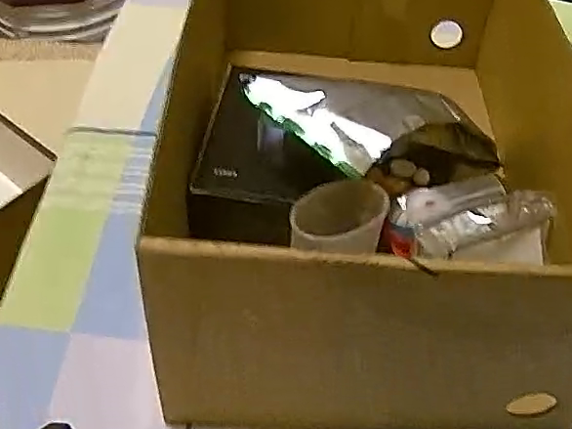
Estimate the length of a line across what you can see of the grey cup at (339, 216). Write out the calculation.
Physical span ~ 5.0 cm
Edge pixels: (290, 216), (387, 216)
Span in pixels = 387 - 290 = 97 px
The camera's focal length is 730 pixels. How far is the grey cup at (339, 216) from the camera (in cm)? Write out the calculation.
Distance = focal length * physical span / span in pixels = 730 * 5.0 / 97 = 37.6 cm
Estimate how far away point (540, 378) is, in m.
0.320
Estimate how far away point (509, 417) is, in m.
0.347
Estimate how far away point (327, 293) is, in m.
0.272
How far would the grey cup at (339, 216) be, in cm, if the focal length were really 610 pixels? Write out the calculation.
Distance = focal length * physical span / span in pixels = 610 * 5.0 / 97 = 31.4 cm
